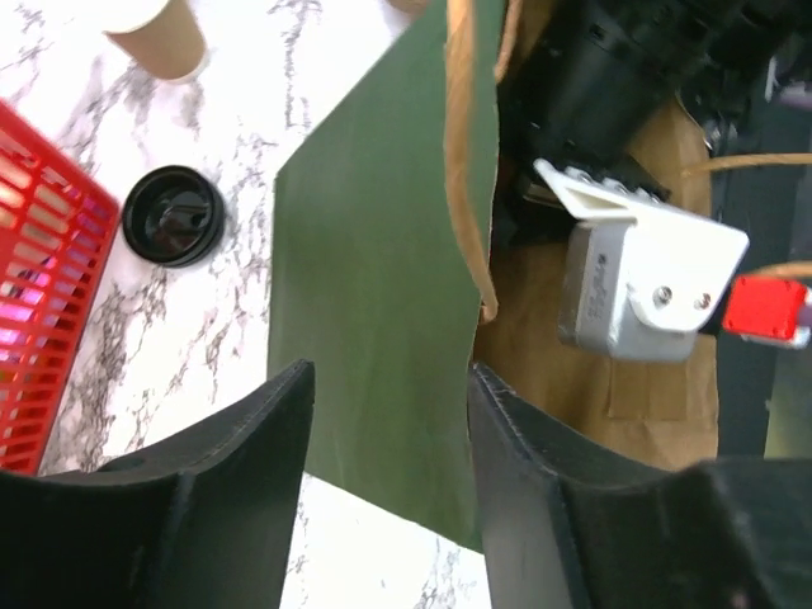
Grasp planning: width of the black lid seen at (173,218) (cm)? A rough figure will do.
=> It's about 9 cm across.
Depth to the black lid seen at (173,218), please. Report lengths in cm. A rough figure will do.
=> Maybe 45 cm.
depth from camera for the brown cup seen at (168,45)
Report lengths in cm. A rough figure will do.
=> About 43 cm.
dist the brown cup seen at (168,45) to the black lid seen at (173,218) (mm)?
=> It comes to 153 mm.
